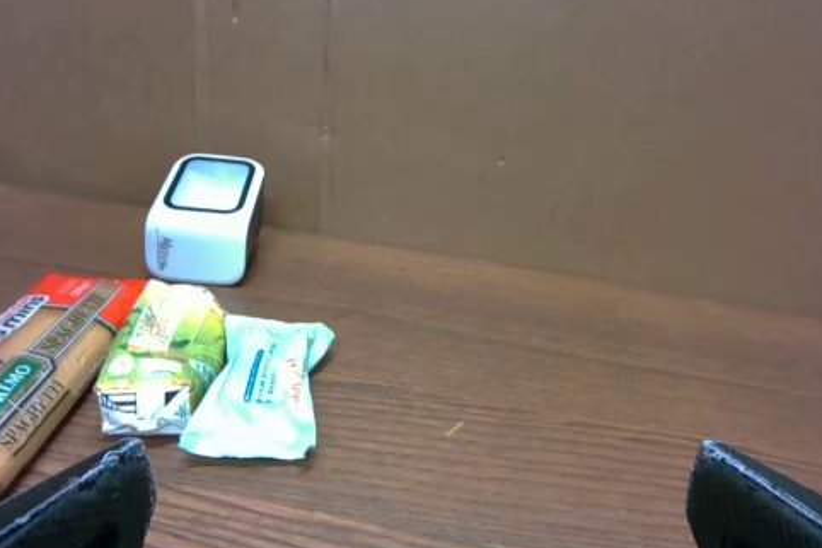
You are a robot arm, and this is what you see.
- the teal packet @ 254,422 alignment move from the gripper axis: Left: 98 millimeters, then down: 148 millimeters.
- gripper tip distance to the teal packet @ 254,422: 258 millimeters.
